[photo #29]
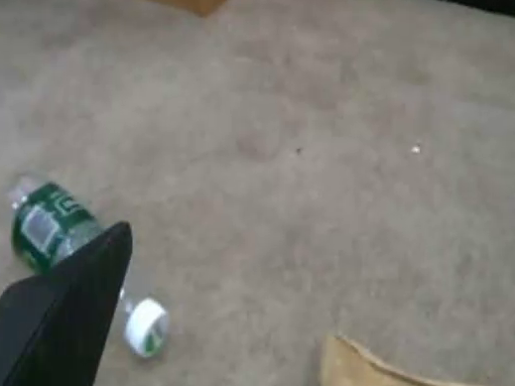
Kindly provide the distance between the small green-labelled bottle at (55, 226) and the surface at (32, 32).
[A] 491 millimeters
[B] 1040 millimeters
[A] 491 millimeters
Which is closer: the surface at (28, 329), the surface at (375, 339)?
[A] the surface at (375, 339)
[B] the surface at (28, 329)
[B] the surface at (28, 329)
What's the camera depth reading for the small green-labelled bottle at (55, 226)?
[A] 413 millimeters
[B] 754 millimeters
[A] 413 millimeters
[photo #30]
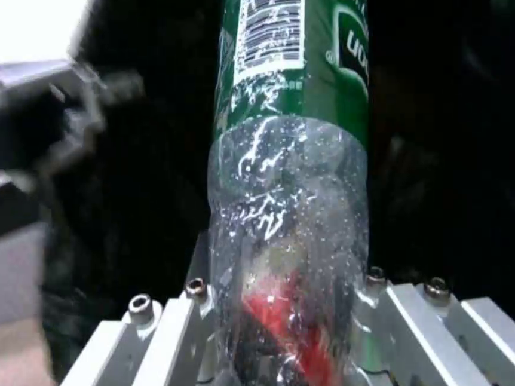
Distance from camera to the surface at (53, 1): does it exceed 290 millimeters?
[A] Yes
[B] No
[A] Yes
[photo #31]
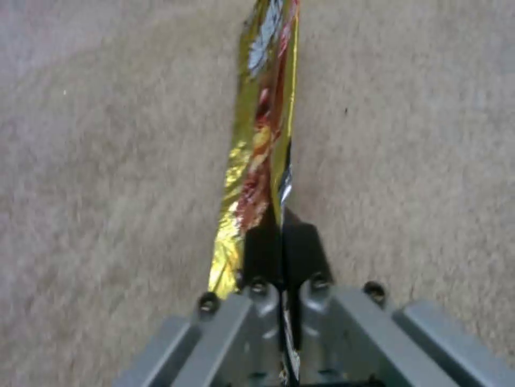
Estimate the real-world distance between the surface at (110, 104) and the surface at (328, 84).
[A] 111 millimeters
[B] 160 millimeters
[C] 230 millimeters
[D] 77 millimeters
[B] 160 millimeters
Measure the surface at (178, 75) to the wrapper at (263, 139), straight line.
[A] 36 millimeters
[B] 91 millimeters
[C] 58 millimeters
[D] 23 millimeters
[B] 91 millimeters
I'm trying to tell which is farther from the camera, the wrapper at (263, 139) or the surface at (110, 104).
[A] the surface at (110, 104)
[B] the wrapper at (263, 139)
[A] the surface at (110, 104)
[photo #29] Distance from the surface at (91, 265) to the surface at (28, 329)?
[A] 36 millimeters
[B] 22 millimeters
[B] 22 millimeters
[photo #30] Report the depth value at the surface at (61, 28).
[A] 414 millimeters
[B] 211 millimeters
[A] 414 millimeters
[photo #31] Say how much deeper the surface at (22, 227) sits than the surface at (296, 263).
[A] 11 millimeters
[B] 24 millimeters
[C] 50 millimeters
[C] 50 millimeters
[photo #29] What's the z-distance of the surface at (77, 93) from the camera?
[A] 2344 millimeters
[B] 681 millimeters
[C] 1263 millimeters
[B] 681 millimeters
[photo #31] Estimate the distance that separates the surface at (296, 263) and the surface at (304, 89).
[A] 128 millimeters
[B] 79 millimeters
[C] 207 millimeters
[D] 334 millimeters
[A] 128 millimeters
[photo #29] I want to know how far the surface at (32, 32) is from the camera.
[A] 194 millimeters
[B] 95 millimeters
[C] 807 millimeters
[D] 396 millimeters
[C] 807 millimeters
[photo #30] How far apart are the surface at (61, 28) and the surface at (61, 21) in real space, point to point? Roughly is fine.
7 millimeters
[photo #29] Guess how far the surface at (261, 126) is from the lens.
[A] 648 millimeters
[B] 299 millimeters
[A] 648 millimeters
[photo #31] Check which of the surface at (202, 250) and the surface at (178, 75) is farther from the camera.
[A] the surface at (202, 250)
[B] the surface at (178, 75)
[B] the surface at (178, 75)
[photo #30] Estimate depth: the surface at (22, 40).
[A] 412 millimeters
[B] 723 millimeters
[A] 412 millimeters
